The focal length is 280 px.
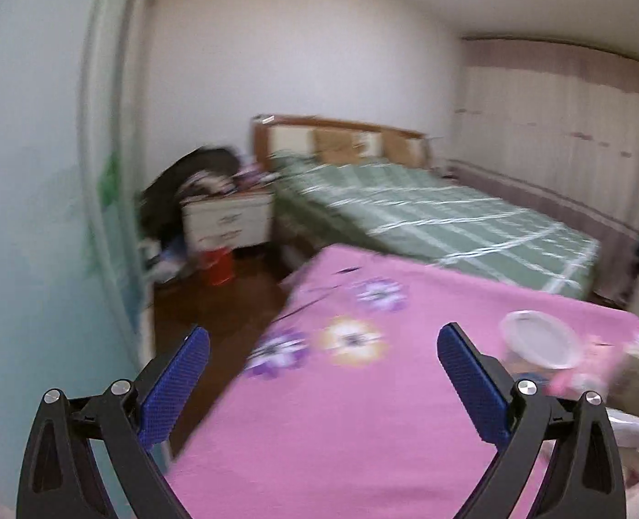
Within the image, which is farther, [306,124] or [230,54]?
[306,124]

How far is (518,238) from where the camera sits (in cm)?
118.4

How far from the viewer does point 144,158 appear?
1.658 m

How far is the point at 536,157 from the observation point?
217.7 cm

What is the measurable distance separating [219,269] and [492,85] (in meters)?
3.446

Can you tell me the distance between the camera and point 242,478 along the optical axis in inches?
5.53

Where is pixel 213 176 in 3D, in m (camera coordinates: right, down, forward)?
(-0.666, -0.512, 1.621)

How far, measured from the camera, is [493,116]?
2495mm

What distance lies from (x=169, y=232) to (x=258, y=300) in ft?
2.439

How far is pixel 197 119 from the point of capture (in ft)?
5.696

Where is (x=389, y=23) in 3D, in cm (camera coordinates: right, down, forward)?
(70.4, -235.6, 201.9)

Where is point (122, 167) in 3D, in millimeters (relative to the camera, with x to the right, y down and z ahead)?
(-912, -418, 1017)

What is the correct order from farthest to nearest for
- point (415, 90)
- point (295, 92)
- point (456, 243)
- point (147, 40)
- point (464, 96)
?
point (464, 96)
point (415, 90)
point (295, 92)
point (147, 40)
point (456, 243)

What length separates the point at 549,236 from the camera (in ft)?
4.163

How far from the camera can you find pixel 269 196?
183.3 centimetres

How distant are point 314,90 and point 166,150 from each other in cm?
128.0

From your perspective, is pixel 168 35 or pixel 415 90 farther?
pixel 415 90

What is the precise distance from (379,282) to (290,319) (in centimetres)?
13.1

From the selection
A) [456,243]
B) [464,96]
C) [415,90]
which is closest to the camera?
[456,243]

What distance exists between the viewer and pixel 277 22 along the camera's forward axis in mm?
1637

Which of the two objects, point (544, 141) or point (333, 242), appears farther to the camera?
point (544, 141)

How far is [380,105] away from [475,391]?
2833 mm

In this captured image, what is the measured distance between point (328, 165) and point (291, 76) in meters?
0.832
